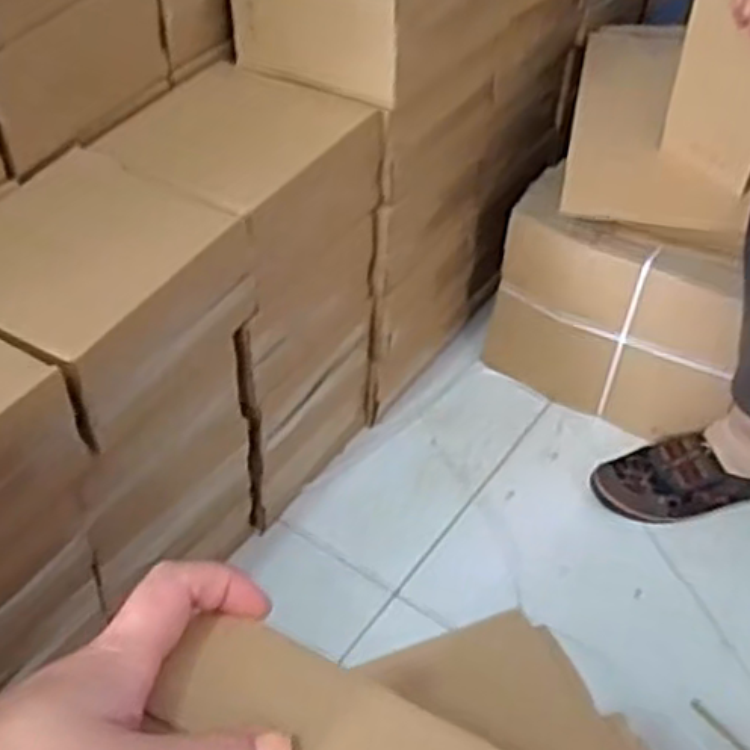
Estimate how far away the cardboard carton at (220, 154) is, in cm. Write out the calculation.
Opposite edges: (173, 88), (368, 221)
Real size ~ 21.6 cm
Size in the image = sqrt((368 - 173)**2 + (221 - 88)**2) = 236 px
Focal length ~ 990 px
Distance from the camera = focal length * real size / size in the image = 990 * 21.6 / 236 = 90.6 cm
